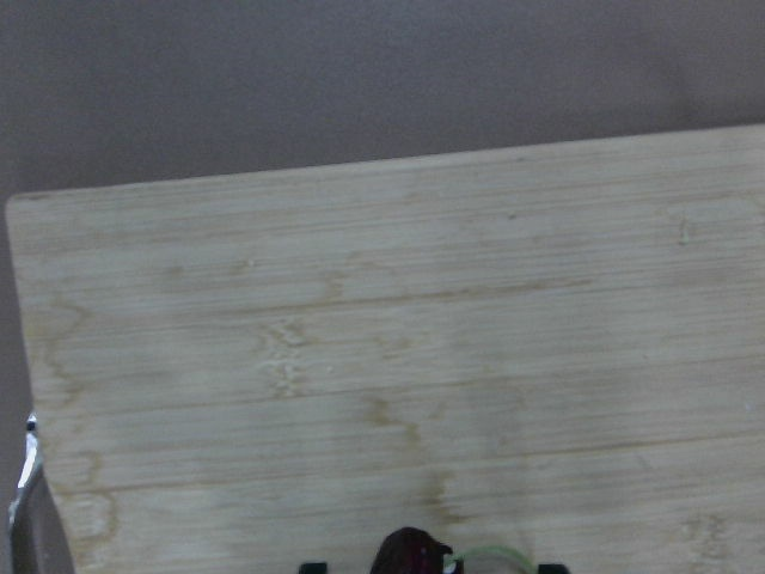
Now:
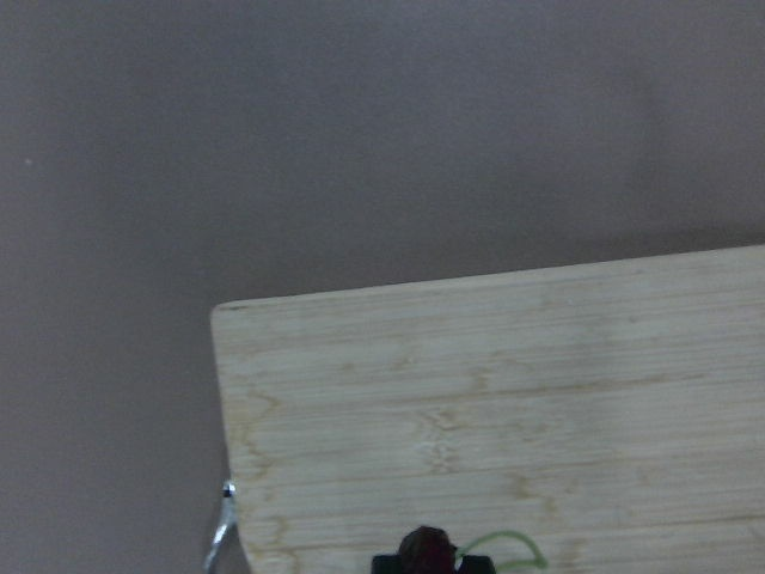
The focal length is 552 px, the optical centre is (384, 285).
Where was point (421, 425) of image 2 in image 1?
[263, 340]
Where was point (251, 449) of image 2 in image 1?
[57, 370]
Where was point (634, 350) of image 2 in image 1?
[511, 253]
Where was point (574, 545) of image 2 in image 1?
[441, 479]
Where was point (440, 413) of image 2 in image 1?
[286, 326]
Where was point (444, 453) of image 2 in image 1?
[290, 374]
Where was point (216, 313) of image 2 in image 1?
[12, 204]
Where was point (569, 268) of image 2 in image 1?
[440, 155]
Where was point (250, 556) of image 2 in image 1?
[57, 499]
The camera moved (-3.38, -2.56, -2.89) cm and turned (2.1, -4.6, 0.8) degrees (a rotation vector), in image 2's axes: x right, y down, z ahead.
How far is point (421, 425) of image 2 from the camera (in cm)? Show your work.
In image 1: (263, 340)
Lens distortion: small
With the camera's turn undone = (263, 340) rotated by (-2.1, 4.6, -0.8) degrees = (309, 361)
Parallax in x = 309 - 421 = -112 px
Pixels from centre = 309 - 384 = -75 px
Depth = (focal length · move right - pixels from centre · move ahead) / parallax = (552 · (-3.38) - (-75) · (-2.89)) / (-112) = (-1865.76 - 216.75) / (-112) = -2082.51 / (-112) = 18.6 cm
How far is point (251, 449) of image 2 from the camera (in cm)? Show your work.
In image 1: (57, 370)
Lens distortion: small
With the camera's turn undone = (57, 370) rotated by (-2.1, 4.6, -0.8) degrees = (114, 391)
Parallax in x = 114 - 251 = -137 px
Pixels from centre = 114 - 384 = -270 px
Depth = (focal length · move right - pixels from centre · move ahead) / parallax = (552 · (-3.38) - (-270) · (-2.89)) / (-137) = (-1865.76 - 780.3) / (-137) = -2646.06 / (-137) = 19.3 cm
